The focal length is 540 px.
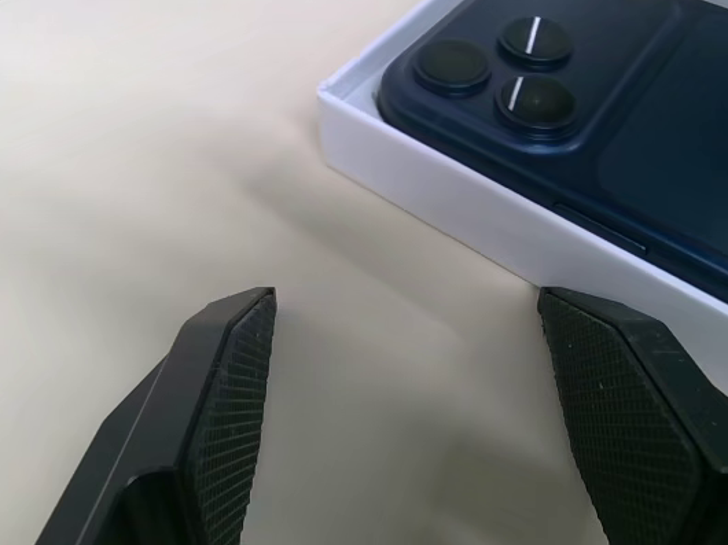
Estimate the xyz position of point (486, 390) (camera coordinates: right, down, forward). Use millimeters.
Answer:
(22, 21, 95)

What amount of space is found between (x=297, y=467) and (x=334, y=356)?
0.020 metres

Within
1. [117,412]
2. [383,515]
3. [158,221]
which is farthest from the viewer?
[158,221]

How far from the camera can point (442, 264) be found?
0.109m

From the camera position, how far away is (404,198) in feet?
0.369

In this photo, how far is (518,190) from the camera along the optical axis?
9.7 cm

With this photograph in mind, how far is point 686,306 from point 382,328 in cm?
5.0

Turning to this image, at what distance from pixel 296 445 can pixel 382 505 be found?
17mm

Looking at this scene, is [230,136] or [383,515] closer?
[383,515]

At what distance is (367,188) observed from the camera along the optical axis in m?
0.119

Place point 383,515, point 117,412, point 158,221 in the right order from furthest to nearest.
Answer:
point 158,221, point 383,515, point 117,412

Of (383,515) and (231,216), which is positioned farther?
(231,216)

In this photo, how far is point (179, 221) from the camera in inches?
4.47

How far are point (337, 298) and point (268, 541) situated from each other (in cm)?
4.4

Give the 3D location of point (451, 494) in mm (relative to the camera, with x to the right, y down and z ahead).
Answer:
(14, 35, 86)

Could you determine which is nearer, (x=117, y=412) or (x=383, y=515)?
(x=117, y=412)

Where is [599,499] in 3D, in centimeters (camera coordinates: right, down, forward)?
(3.4, 3.3, 7.8)

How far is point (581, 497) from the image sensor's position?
8.4cm

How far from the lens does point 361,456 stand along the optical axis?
0.089m

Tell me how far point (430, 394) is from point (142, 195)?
0.074 m

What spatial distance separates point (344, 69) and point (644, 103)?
6.1 centimetres

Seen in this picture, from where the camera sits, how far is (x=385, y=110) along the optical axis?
0.109m

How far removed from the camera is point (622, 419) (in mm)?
73
